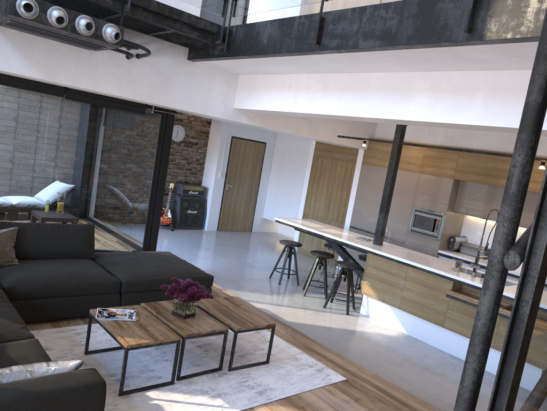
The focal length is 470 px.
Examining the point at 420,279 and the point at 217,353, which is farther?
the point at 420,279

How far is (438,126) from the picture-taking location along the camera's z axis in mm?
4500

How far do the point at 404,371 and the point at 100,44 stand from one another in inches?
174

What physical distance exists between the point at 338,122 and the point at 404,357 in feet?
13.6

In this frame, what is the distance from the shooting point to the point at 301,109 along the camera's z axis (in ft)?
18.0

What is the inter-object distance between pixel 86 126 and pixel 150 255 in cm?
208

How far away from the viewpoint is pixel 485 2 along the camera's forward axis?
122 inches

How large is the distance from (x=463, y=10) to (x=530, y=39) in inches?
19.8

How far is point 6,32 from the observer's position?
4592 mm

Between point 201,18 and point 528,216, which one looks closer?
point 201,18

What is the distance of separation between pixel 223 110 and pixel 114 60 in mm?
1575

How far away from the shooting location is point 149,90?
565 centimetres

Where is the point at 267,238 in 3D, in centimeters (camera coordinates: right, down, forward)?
(-14, 59, 1069)

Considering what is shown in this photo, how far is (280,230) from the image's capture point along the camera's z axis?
38.5 ft

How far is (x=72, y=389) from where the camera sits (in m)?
2.04

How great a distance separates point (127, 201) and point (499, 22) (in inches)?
196

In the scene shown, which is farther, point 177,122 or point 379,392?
point 177,122

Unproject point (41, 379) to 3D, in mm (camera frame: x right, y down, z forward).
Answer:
(-1002, 719, 2044)

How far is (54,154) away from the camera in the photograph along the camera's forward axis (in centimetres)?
599

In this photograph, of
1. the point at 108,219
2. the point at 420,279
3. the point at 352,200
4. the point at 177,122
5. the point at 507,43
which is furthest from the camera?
the point at 177,122

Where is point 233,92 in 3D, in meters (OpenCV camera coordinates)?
(-0.55, -1.62, 6.42)

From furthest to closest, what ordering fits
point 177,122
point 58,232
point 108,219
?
point 177,122, point 108,219, point 58,232

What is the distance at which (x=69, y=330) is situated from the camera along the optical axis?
3.89 metres
